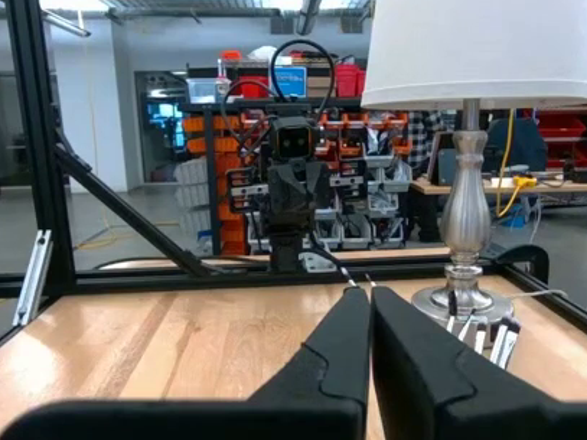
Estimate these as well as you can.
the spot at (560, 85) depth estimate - 0.4 m
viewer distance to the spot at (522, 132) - 2.8 m
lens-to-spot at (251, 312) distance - 0.7 m
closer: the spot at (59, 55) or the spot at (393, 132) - The spot at (393, 132)
